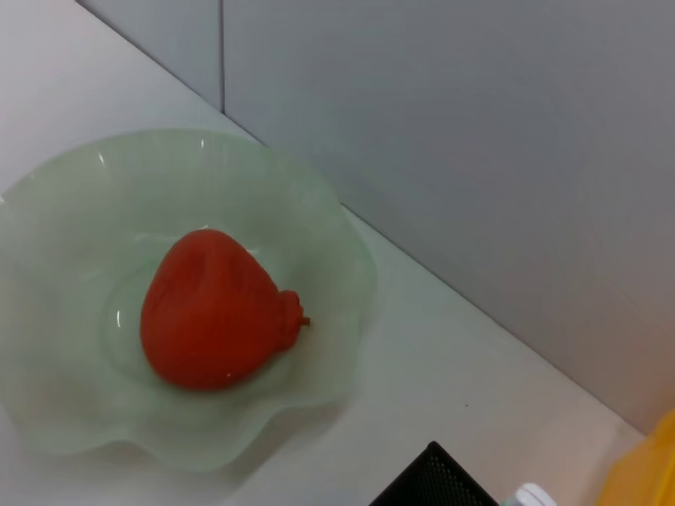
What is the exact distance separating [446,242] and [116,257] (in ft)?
0.674

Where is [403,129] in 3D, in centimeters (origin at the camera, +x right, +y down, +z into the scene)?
(3.4, -7.2, 36.5)

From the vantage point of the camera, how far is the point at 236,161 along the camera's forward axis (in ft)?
1.325

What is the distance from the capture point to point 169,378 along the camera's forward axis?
33.2cm

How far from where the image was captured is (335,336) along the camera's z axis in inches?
14.85

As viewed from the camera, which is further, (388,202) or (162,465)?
(388,202)

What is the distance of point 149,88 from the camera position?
1.654 ft

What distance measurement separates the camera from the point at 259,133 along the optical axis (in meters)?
0.476

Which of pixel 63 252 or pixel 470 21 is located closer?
pixel 470 21

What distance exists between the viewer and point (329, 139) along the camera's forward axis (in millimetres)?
420

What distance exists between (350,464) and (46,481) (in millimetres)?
154

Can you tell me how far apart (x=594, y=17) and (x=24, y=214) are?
304mm

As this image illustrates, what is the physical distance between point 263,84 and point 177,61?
10.3cm

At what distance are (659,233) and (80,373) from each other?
30.3 cm

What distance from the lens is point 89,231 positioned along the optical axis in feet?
1.282

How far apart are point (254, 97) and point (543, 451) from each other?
0.980ft

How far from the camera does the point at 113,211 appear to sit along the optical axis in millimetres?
397

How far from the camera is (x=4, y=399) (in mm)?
322

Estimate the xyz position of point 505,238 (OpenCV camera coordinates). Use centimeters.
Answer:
(9.1, -0.9, 36.0)

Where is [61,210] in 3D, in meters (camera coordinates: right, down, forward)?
(-0.165, -0.026, 0.376)
